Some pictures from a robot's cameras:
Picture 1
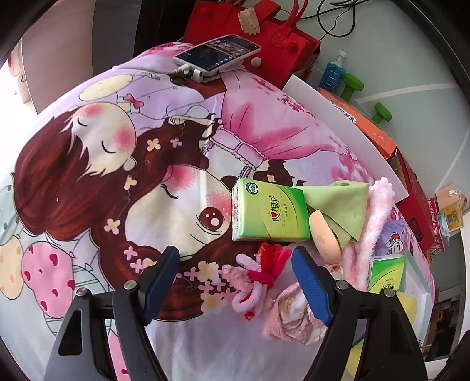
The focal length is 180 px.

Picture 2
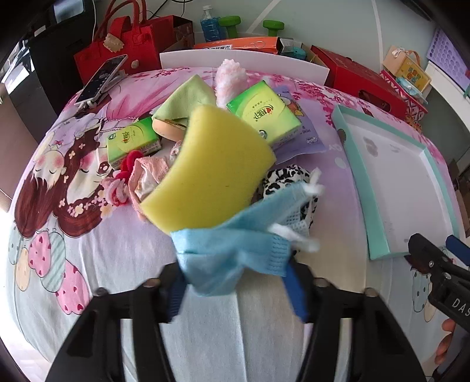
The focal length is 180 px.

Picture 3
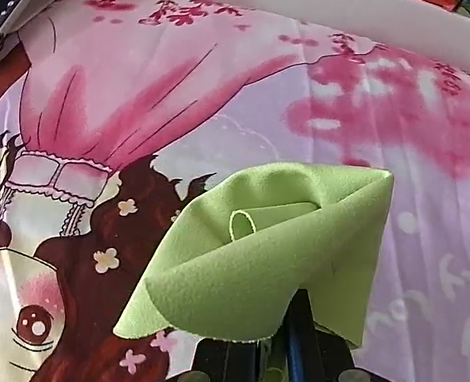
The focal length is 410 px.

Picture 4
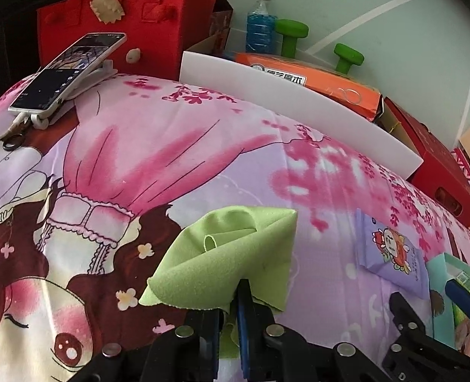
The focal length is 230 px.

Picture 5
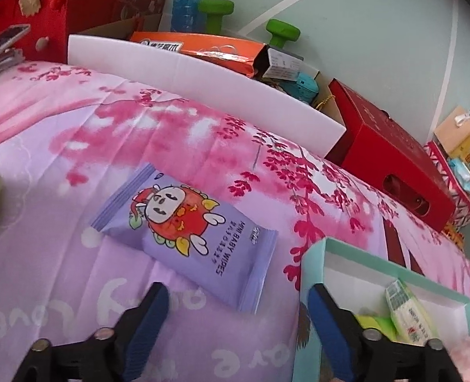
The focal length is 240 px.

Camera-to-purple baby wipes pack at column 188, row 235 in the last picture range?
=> 12.4cm
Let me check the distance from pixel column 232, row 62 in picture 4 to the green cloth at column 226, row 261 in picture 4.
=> 27.4cm
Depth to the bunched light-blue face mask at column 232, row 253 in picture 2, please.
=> 9.2cm
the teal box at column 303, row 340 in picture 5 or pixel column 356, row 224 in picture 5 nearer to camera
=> the teal box at column 303, row 340 in picture 5
